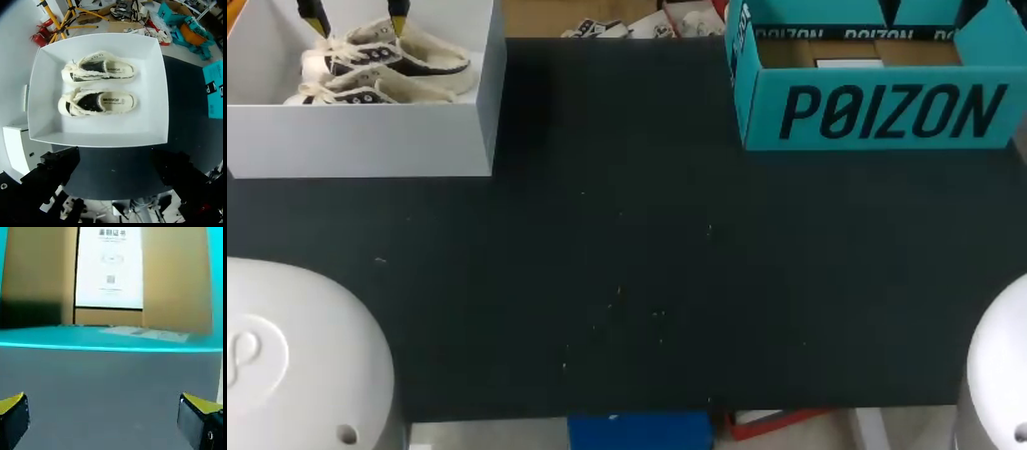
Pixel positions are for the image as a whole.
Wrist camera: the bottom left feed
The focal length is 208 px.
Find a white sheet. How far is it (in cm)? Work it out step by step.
Position in the image: (108, 265)
Edges: (77, 262), (141, 265)
Size in the image = √((141 - 77)² + (265 - 262)²) = 64 px
True size ≈ 11.2 cm
Distance from the camera = focal length · true size / size in the image = 208 · 11.2 / 64 = 36.4 cm
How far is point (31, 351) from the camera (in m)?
0.35
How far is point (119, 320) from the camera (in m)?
0.35
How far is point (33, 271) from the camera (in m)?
0.34
